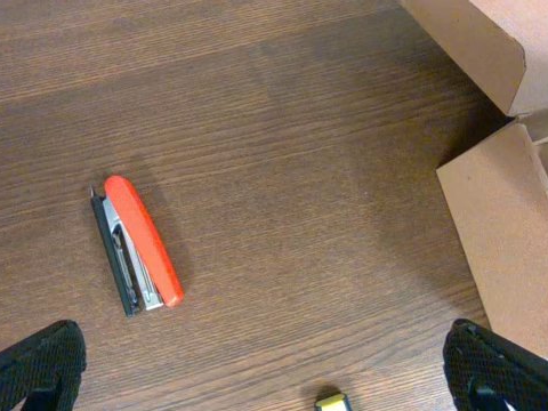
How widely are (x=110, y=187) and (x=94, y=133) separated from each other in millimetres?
61

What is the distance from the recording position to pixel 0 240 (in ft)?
0.939

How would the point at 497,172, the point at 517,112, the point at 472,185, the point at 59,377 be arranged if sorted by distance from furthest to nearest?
the point at 472,185 > the point at 497,172 > the point at 517,112 > the point at 59,377

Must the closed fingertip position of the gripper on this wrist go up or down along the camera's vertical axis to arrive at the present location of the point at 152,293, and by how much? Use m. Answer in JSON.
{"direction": "down", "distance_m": 0.030}

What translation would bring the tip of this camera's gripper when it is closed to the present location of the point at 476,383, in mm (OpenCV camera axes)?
(48, 6, -12)

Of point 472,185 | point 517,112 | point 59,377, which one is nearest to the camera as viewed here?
point 59,377

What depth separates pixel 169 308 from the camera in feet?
0.911

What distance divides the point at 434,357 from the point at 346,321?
0.069 meters

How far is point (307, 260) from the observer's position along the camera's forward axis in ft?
0.929

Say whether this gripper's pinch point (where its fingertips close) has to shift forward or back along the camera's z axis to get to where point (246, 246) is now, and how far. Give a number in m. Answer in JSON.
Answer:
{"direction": "forward", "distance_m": 0.190}

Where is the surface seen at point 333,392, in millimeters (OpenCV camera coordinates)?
(43, 135, 268)

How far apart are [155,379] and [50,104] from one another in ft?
0.779

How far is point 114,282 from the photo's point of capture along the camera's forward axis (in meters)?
0.281

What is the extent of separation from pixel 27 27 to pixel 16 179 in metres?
0.136

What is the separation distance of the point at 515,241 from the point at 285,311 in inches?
6.20

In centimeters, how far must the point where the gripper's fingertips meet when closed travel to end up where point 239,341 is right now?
19.2

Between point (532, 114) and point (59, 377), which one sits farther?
point (532, 114)

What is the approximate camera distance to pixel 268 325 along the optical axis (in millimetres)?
275

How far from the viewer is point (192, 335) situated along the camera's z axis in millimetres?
274

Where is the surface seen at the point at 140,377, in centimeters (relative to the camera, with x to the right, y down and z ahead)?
(-9.8, 12.7, 27.0)

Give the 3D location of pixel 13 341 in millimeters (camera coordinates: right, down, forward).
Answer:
(-197, 103, 273)

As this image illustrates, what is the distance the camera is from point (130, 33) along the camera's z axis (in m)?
0.315

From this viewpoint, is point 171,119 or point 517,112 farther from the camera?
point 171,119

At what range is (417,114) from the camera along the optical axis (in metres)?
0.302

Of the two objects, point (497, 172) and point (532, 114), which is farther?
point (497, 172)

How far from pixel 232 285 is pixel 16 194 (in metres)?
0.189

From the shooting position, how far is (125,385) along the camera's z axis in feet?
0.882
